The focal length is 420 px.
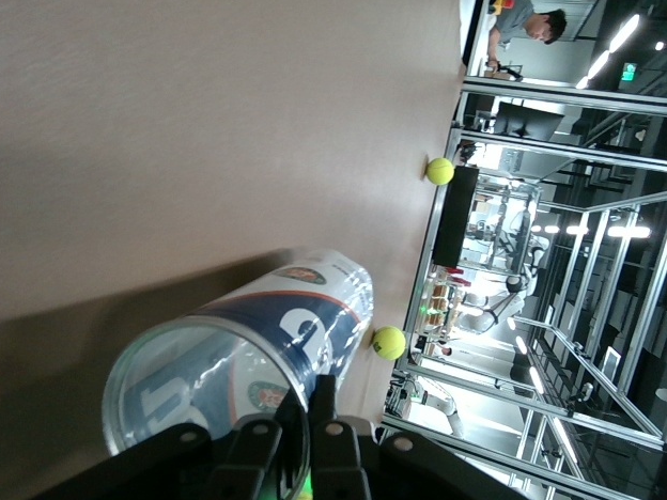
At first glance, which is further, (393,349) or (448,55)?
(448,55)

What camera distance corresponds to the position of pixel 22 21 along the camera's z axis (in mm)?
111

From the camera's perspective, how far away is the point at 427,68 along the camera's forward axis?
0.732m

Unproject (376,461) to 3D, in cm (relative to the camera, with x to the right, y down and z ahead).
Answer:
(1.2, 5.7, 11.0)

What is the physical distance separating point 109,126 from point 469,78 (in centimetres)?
143.8

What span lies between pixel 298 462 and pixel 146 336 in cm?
6.7

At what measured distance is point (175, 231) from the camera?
7.44 inches

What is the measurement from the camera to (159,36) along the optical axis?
155mm

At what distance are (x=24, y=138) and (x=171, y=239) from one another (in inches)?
2.99

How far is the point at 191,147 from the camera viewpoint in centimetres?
18.7

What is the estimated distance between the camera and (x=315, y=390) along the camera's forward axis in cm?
14.7

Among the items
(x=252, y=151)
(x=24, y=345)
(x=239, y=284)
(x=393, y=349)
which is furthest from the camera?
(x=393, y=349)

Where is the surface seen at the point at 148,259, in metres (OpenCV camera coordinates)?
(-0.078, 0.004, 0.175)

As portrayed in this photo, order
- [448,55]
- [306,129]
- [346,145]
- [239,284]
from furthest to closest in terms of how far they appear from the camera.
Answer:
[448,55], [346,145], [306,129], [239,284]

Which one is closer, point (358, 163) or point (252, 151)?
point (252, 151)

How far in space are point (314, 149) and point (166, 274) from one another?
17.4 cm

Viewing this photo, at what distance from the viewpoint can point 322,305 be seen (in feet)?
0.610

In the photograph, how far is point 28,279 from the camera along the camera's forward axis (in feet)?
0.417

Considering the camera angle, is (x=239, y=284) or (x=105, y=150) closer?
(x=105, y=150)

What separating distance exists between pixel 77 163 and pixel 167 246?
0.190ft

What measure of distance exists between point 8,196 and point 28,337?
0.046 metres

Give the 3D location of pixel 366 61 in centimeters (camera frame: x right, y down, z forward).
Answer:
(3.1, -17.9, 39.4)

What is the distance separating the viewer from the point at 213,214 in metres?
0.214
